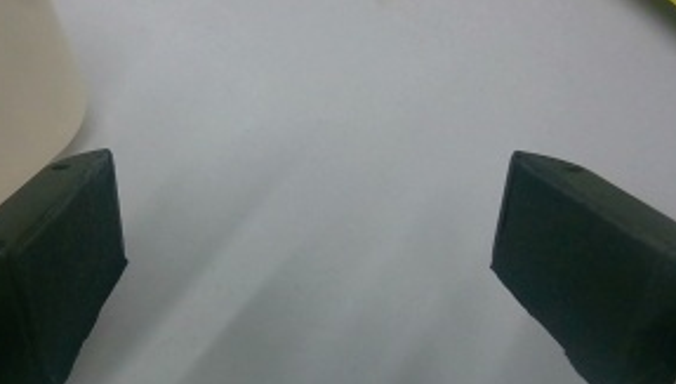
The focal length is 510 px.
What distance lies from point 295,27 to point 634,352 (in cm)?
14.6

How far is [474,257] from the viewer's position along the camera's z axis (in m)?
0.14

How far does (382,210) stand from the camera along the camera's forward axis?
0.471 ft

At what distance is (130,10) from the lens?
187 mm

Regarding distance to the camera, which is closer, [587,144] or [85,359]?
[85,359]

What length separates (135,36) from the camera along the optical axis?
0.18 m

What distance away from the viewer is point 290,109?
16.3cm

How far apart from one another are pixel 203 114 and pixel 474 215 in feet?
0.28

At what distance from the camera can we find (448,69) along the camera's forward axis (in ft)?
0.58

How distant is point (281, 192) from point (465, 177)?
0.05 metres

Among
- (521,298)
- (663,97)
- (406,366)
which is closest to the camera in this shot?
(521,298)

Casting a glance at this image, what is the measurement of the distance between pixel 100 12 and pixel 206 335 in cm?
13.4

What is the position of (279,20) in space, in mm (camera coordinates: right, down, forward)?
(-22, -62, 186)

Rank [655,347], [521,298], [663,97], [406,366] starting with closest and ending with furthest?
1. [655,347]
2. [521,298]
3. [406,366]
4. [663,97]

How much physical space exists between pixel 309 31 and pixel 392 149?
5.8 centimetres

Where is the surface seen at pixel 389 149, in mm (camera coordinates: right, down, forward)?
(15, -13, 156)

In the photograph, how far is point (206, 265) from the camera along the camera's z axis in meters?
0.13

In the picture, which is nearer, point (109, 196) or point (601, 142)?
point (109, 196)

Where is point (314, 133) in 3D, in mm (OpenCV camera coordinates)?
(-8, -18, 158)

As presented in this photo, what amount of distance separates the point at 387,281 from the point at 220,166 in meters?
0.06

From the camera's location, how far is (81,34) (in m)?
0.18

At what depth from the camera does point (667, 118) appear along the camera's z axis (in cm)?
16.7

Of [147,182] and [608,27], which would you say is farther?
[608,27]
